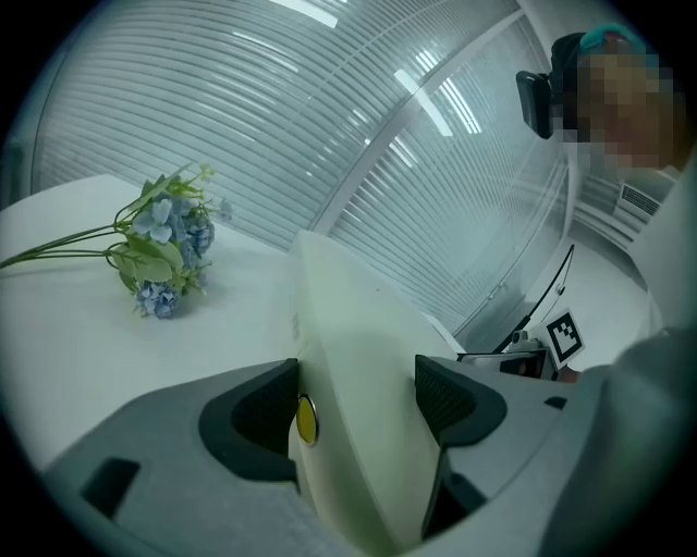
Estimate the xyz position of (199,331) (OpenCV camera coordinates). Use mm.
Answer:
(-156, 56, 131)

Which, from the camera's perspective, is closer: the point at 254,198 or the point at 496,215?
the point at 254,198

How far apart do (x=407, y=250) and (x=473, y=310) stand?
76.9cm

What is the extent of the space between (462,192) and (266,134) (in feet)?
1.818

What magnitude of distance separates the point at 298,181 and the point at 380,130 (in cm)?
21.4

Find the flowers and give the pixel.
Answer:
(161, 251)

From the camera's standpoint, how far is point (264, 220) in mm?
325

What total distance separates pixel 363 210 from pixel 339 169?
0.113m

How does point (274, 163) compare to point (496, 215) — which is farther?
point (496, 215)

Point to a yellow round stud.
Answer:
[307, 419]

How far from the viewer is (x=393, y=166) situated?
0.344 m

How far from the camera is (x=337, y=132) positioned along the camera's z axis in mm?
268

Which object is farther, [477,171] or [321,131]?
[477,171]

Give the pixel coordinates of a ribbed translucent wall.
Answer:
(326,110)

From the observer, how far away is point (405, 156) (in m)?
0.335

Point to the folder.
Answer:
[358, 370]

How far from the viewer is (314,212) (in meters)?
0.352

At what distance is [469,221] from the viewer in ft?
1.658

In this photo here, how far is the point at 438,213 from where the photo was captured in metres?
0.452

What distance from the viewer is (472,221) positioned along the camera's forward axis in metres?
0.508

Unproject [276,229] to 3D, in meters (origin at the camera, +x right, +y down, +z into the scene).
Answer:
(-0.167, -0.110, 0.345)
